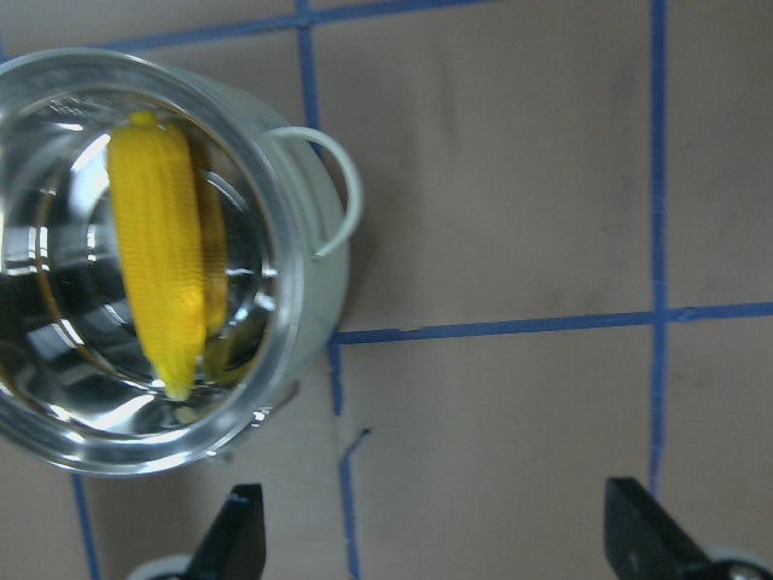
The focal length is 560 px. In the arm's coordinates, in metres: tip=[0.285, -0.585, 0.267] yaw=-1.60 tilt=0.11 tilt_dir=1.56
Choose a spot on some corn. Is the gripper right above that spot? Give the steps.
Corn: at (164, 259)
Going straight down, the gripper lands at: (446, 330)
Error right in the image ≈ -0.172 m
Error up in the image ≈ 0.062 m
Image right, in the arm's axes = (cos(yaw), sin(yaw)) = (cos(-1.60), sin(-1.60)) = (-0.029, -1.000)
Image up, in the arm's axes = (-sin(yaw), cos(yaw)) = (1.000, -0.029)
Move = error right × image right + error up × image up = -0.172 × (-0.029, -1.000) + 0.062 × (1.000, -0.029) = (0.067, 0.170) m
Target = tip + move = (0.285, -0.585) + (0.067, 0.170) = (0.352, -0.415) m
Length of the move = √(0.067² + 0.170²) = 0.183 m
Lined up (within 0.02 m)? 0.183 ≥ 0.02, so no
